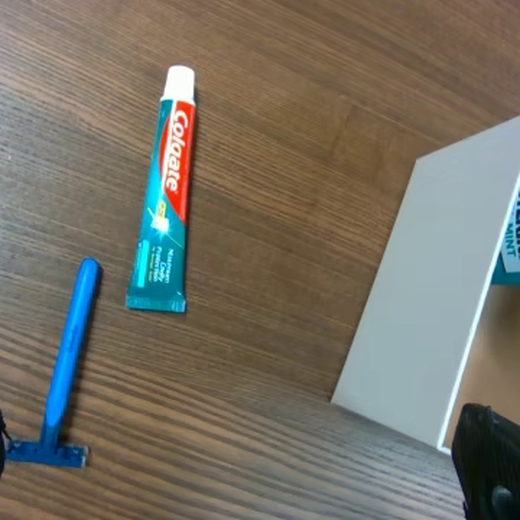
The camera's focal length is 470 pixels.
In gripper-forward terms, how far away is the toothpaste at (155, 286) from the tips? About 6.5 inches
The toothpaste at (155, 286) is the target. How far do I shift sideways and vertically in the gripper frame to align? Left: 1.7 inches, then down: 2.3 inches
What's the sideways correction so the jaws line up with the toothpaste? Left: 1.7 inches
